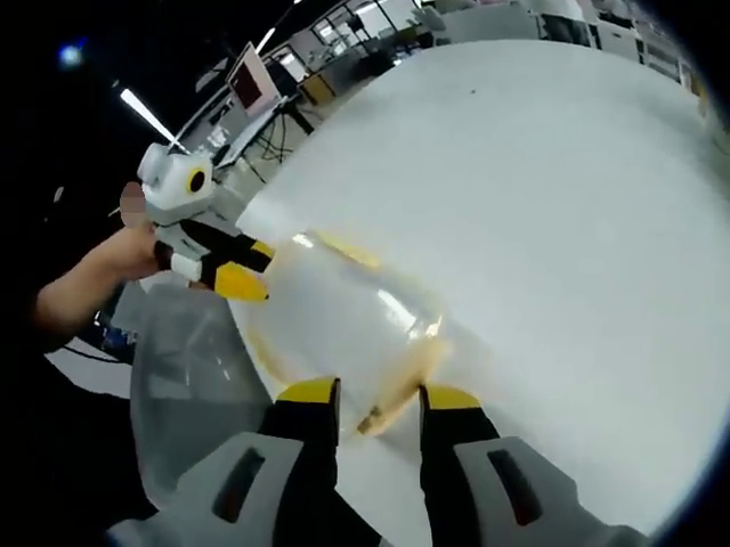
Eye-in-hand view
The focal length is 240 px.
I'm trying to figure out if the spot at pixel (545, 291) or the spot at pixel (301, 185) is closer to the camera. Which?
spot at pixel (545, 291)

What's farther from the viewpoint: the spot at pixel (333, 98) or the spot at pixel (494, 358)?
spot at pixel (333, 98)

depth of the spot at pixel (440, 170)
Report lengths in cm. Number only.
27.3

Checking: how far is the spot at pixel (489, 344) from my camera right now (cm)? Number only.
16.3

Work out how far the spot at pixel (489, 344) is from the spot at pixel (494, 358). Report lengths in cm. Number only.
1.1

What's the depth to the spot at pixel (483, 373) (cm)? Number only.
15.6

